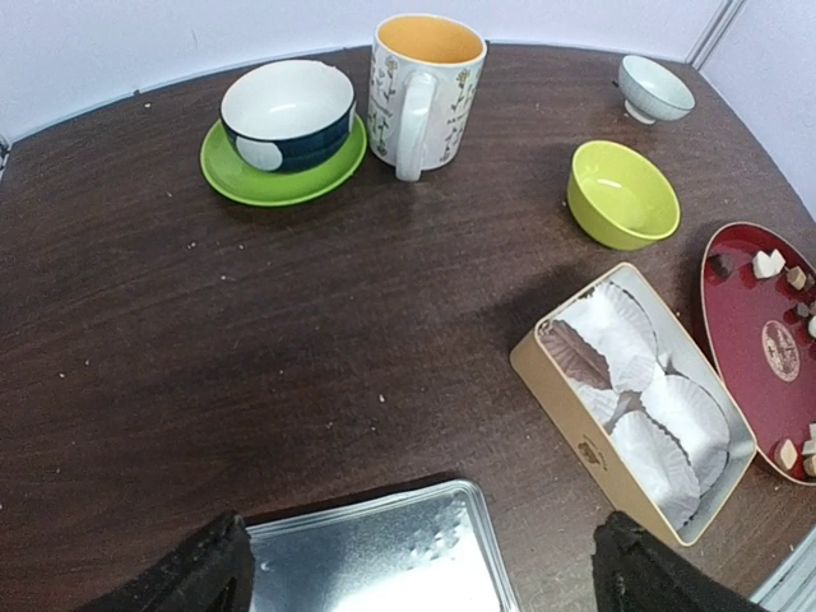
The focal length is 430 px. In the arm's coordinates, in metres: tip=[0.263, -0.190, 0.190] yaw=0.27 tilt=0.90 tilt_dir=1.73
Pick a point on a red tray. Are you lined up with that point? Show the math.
Red tray: pixel (763, 349)
Where the gripper would land if lowered vertically: (383, 528)
Gap right in the picture ≈ 0.382 m
Gap up in the picture ≈ 0.139 m
Picture right, in the arm's axes = (cos(yaw), sin(yaw)) = (cos(0.27), sin(0.27)) = (0.964, 0.267)
Picture up, in the arm's axes = (-sin(yaw), cos(yaw)) = (-0.267, 0.964)
Move = gap right × picture right + gap up × picture up = 0.382 × (0.964, 0.267) + 0.139 × (-0.267, 0.964) = (0.331, 0.236) m
Target = tip + move = (0.263, -0.190) + (0.331, 0.236) = (0.594, 0.046) m
Distance to move = √(0.331² + 0.236²) = 0.407 m
Lined up (within 0.02 m)? 0.407 ≥ 0.02, so no
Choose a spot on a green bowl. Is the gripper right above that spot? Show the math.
Green bowl: pixel (621, 198)
Where the gripper would land if lowered vertically: (383, 528)
Gap right in the picture ≈ 0.219 m
Gap up in the picture ≈ 0.290 m
Picture right, in the arm's axes = (cos(yaw), sin(yaw)) = (cos(0.27), sin(0.27)) = (0.964, 0.267)
Picture up, in the arm's axes = (-sin(yaw), cos(yaw)) = (-0.267, 0.964)
Move = gap right × picture right + gap up × picture up = 0.219 × (0.964, 0.267) + 0.290 × (-0.267, 0.964) = (0.134, 0.338) m
Target = tip + move = (0.263, -0.190) + (0.134, 0.338) = (0.397, 0.148) m
Distance to move = √(0.134² + 0.338²) = 0.364 m
Lined up (within 0.02 m)? 0.364 ≥ 0.02, so no
